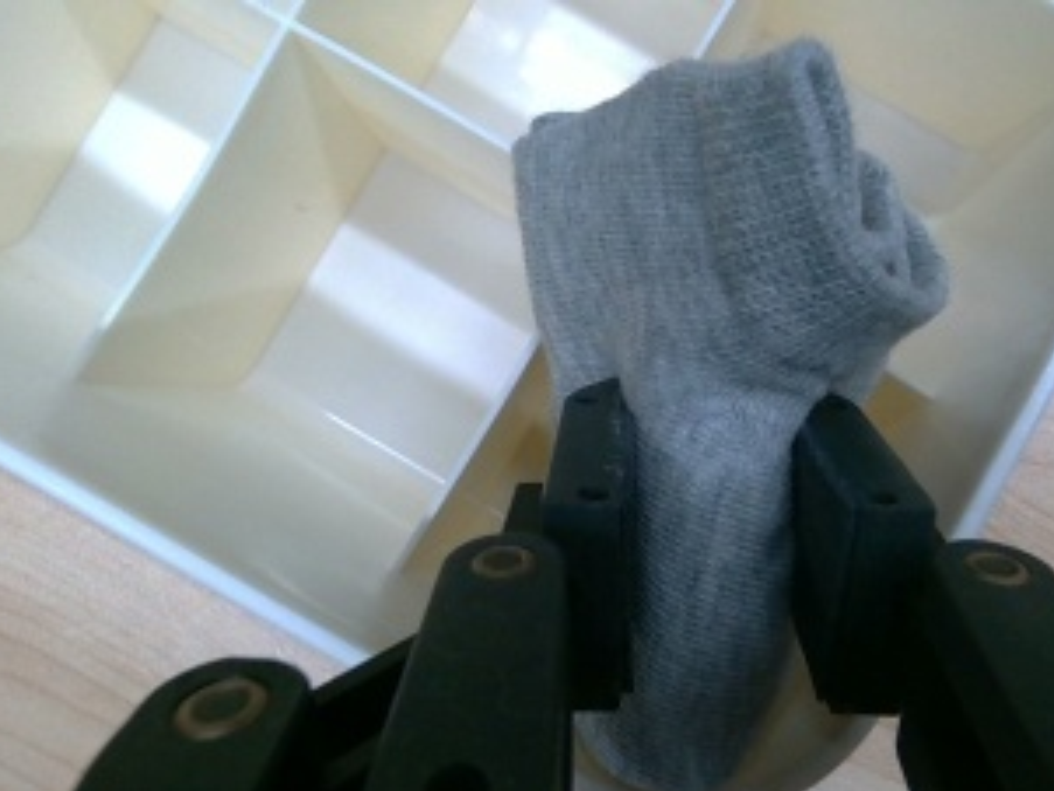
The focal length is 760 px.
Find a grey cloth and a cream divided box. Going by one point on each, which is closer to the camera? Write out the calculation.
Grey cloth: pixel (737, 267), depth ≈ 7.9 cm
Cream divided box: pixel (215, 320), depth ≈ 13.9 cm
Depths: 7.9 < 13.9
Answer: grey cloth
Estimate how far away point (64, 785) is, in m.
0.162
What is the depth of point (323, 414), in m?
0.161
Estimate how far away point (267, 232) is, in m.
0.139
